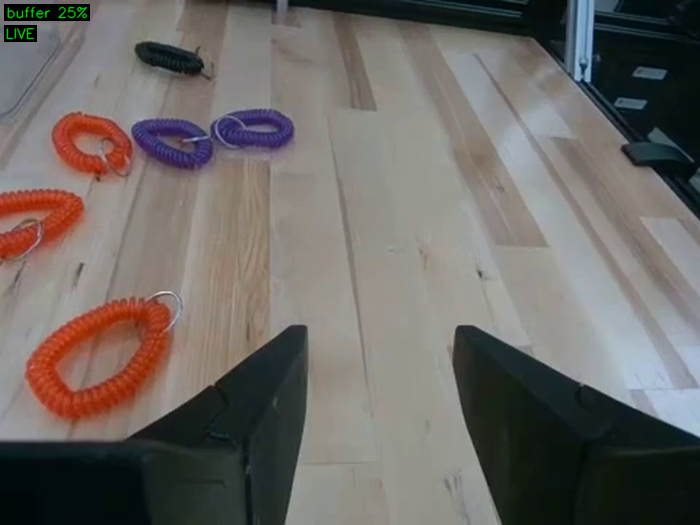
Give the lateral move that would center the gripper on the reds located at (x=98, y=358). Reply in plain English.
Maybe 4.7in to the left.
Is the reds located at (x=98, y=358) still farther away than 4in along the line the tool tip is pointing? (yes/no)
no
